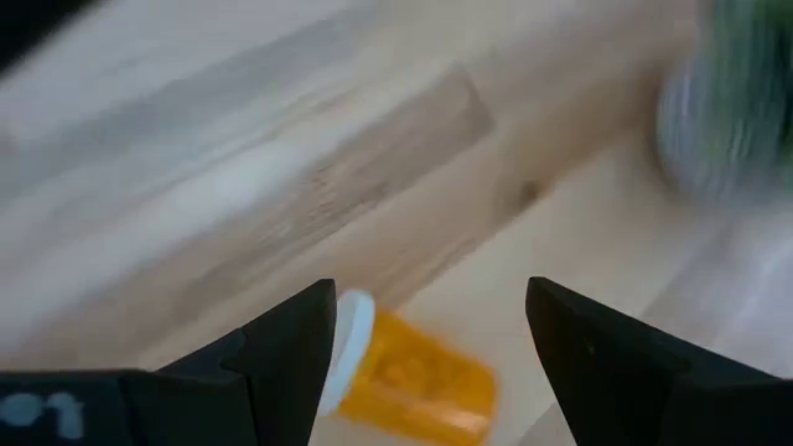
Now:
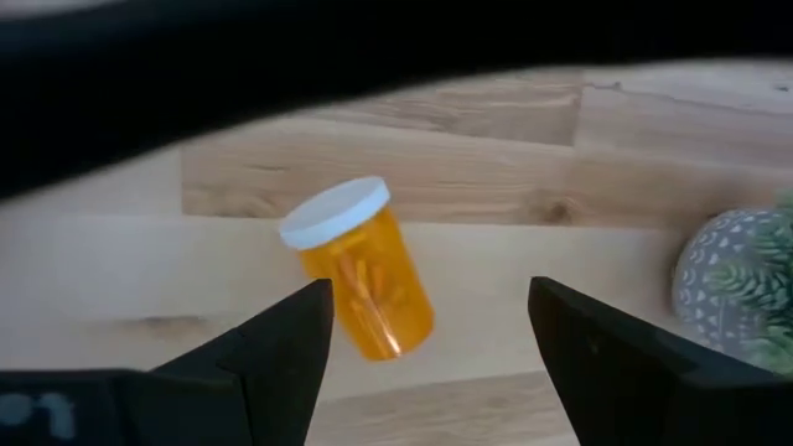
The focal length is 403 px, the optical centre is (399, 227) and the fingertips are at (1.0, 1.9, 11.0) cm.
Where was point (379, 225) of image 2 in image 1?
[383, 330]
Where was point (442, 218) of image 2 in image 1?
[435, 274]
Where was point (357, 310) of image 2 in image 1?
[411, 419]
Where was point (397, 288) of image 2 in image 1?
[441, 363]
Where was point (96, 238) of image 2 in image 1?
out of view
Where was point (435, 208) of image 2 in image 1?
[423, 269]
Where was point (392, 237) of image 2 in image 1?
[401, 331]
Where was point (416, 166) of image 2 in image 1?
[380, 247]
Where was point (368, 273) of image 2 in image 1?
[406, 372]
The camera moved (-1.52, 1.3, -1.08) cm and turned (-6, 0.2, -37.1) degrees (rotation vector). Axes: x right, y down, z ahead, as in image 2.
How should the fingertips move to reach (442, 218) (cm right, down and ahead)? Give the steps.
Match in image 1: (435, 274)
Lens distortion: small
With the camera's turn undone = (435, 274) rotated by (6, -0.2, 37.1) degrees = (411, 246)
Parallax in x = 411 - 442 = -31 px
Pixels from centre = 411 - 399 = 12 px
Depth = (focal length * move right - pixels from centre * move ahead) / parallax = (403 * (-1.52) - 12 * (-1.08)) / (-31) = (-612.56 - (-12.96)) / (-31) = -599.6 / (-31) = 19.3 cm
Right of the camera = (x - centre x) * depth / focal length = (442 - 399) * 19.3 / 403 = 2.1 cm
Down from the camera = (y - centre y) * depth / focal length = (218 - 227) * 19.3 / 403 = -0.4 cm
From the fingertips = (right, down, depth) - fingertips = (2.1, -0.4, 19.3) - (1.0, 1.9, 11.0) = (1.1, -2.3, 8.3) cm
Would the fingertips close on that exact spot? no
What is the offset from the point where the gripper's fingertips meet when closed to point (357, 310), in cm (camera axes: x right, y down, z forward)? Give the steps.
Match in image 1: (411, 419)
Lens distortion: small
With the camera's turn undone = (411, 419) rotated by (6, -0.2, 37.1) degrees = (309, 342)
Parallax in x = 309 - 357 = -48 px
Pixels from centre = 309 - 399 = -90 px
Depth = (focal length * move right - pixels from centre * move ahead) / parallax = (403 * (-1.52) - (-90) * (-1.08)) / (-48) = (-612.56 - 97.2) / (-48) = -709.76 / (-48) = 14.8 cm
Right of the camera = (x - centre x) * depth / focal length = (357 - 399) * 14.8 / 403 = -1.5 cm
Down from the camera = (y - centre y) * depth / focal length = (310 - 227) * 14.8 / 403 = 3.0 cm
From the fingertips = (right, down, depth) - fingertips = (-1.5, 3.0, 14.8) - (1.0, 1.9, 11.0) = (-2.5, 1.1, 3.8) cm
Would the fingertips close on that exact spot? no
